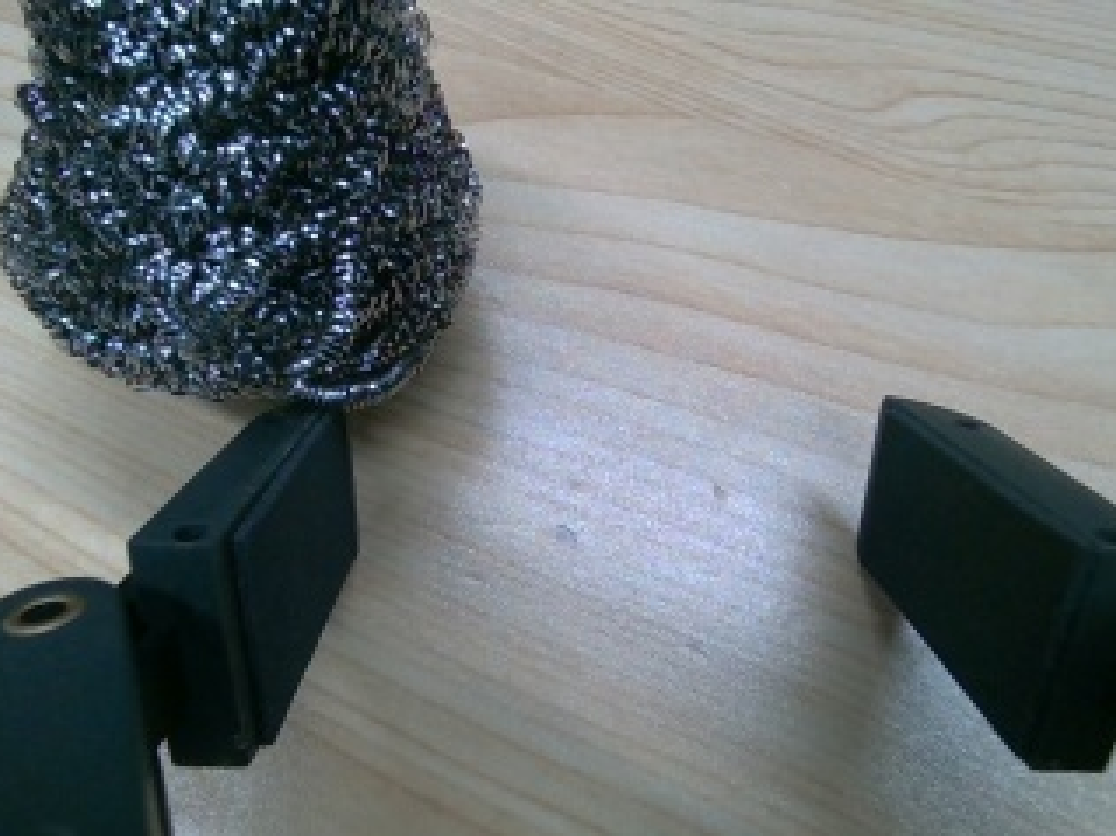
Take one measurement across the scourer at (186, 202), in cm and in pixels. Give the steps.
True size ≈ 5.5 cm
Edge pixels: (5, 202), (477, 202)
Size in the image = 477 − 5 = 472 px
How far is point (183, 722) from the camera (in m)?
0.065
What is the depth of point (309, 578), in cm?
7.7
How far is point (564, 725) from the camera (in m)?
0.097
